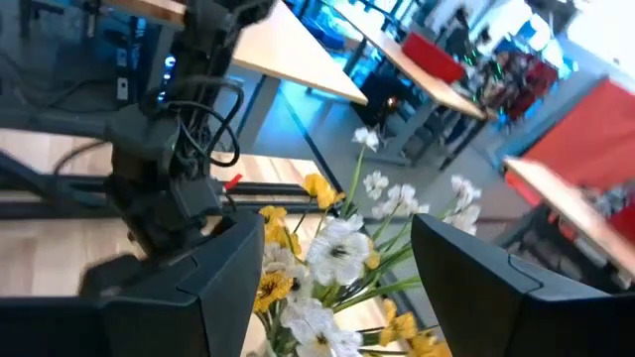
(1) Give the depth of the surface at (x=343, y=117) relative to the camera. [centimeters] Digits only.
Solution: 351.8
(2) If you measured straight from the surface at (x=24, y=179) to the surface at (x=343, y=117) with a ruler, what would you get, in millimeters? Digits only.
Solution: 3257
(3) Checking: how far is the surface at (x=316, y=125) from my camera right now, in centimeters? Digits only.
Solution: 305.4
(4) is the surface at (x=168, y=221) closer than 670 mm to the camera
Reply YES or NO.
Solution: YES.
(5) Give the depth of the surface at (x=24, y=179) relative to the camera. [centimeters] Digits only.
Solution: 39.7
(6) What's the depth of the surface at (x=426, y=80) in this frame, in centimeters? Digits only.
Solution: 266.2
